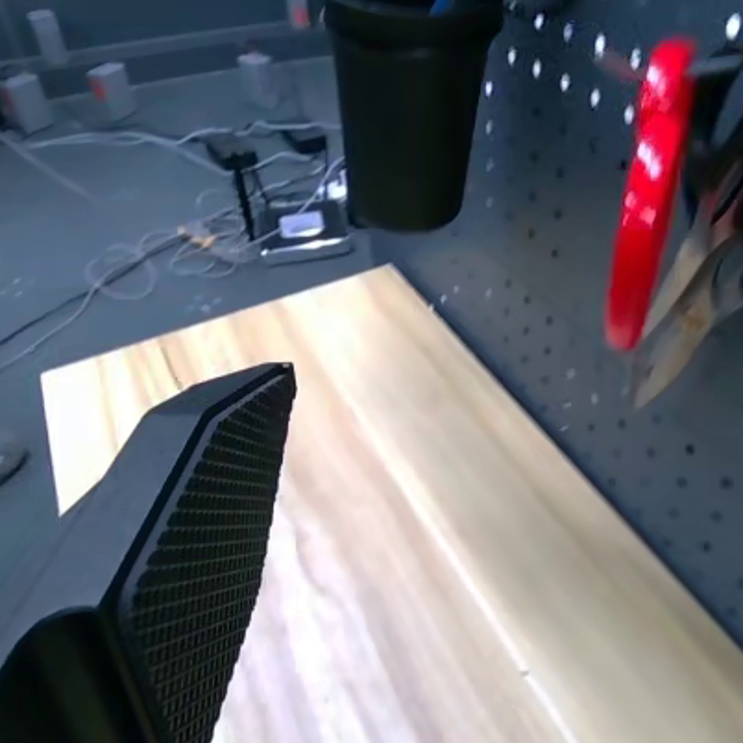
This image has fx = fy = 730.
Query: Measured horizontally, which side edge of the photo is a longer distance from the red-looped scissors: right or left?
Result: Left.
Query: Would the NumPy slice img[:, img.shape[1] // 2:] include the red-looped scissors?
Result: Yes.
